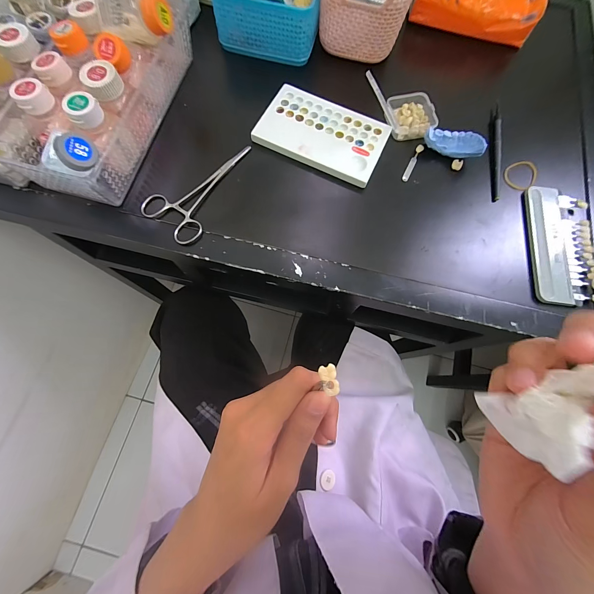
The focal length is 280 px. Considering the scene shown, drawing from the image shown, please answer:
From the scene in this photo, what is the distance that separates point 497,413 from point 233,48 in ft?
1.65

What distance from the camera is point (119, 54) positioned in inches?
10.90

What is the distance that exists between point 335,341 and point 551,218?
308 mm

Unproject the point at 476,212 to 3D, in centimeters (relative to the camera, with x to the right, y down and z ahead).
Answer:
(21.9, -10.3, 33.5)

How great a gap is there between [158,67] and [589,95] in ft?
1.86

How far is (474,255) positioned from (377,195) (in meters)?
0.13

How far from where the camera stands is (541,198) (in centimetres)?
33.3

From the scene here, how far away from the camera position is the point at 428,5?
0.39 meters

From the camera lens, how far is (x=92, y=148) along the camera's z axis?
0.25 m

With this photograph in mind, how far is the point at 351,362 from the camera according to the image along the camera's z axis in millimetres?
399

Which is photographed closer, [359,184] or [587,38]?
[359,184]

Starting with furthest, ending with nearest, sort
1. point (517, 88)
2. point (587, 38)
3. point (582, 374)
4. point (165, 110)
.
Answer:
point (517, 88) → point (587, 38) → point (165, 110) → point (582, 374)

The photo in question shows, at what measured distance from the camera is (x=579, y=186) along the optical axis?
0.35 m

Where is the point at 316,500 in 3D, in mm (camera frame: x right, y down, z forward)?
(18, 182, 246)

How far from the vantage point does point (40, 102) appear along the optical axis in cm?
26.0

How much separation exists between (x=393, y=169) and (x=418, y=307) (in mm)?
178

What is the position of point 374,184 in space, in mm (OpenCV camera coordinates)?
(96, -138, 338)

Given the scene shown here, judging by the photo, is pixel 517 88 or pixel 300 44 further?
pixel 517 88

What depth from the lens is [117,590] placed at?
20.2 cm

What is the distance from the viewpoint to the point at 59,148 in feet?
0.78

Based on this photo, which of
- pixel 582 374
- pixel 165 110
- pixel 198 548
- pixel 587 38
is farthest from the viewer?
pixel 587 38

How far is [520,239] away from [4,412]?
0.87 meters

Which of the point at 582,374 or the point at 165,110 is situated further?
the point at 165,110
